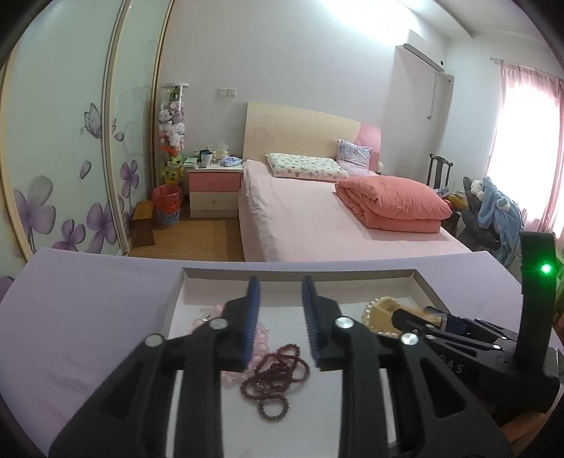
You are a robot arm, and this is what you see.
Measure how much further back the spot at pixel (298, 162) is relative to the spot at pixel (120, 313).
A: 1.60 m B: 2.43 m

A

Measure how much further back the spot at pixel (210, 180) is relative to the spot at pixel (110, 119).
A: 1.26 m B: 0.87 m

B

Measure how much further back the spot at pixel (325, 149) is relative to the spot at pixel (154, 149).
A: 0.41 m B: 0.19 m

A

